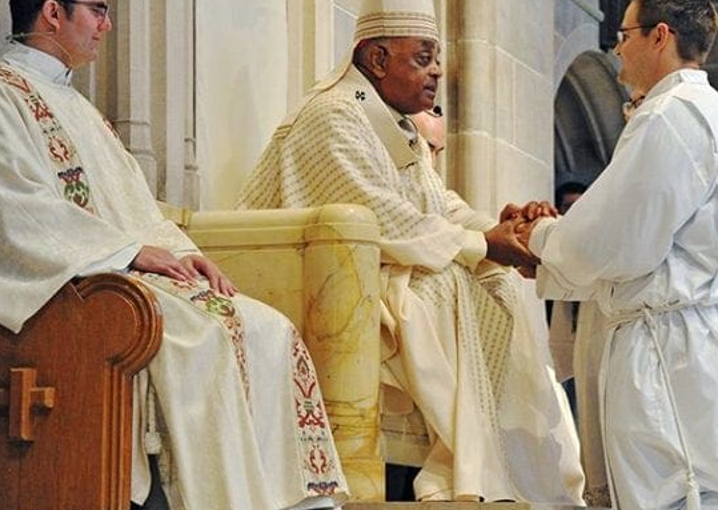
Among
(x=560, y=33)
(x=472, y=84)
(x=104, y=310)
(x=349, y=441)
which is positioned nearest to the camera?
(x=104, y=310)

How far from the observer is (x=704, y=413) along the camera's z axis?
463 inches

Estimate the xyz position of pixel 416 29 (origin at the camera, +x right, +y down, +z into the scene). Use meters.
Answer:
(0.19, -0.75, 13.34)

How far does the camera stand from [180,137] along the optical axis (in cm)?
1342

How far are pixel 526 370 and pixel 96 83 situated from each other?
1685 mm

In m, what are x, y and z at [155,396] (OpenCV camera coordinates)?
(-0.50, 0.35, 9.83)

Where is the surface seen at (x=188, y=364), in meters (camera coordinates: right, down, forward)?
(-0.42, 0.27, 9.83)

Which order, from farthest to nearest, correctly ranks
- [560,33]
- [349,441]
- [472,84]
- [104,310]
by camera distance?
[560,33]
[472,84]
[349,441]
[104,310]

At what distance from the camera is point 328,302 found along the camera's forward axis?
11.6 meters

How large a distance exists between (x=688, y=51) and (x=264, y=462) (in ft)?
10.1

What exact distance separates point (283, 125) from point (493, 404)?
3.90 feet

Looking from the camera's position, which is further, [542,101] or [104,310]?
[542,101]

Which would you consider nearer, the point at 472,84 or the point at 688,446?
the point at 688,446

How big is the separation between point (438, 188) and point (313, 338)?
2.10m

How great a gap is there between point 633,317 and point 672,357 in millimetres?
240

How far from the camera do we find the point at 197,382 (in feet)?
32.4

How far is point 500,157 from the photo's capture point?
18426 mm

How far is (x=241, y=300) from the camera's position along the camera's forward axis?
10.6 metres

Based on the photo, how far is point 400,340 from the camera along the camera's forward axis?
12.4 metres

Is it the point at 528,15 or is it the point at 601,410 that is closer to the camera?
the point at 601,410

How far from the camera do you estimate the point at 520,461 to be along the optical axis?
12867 mm

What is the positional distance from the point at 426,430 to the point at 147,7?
1792 millimetres

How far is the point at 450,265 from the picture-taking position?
12.8m
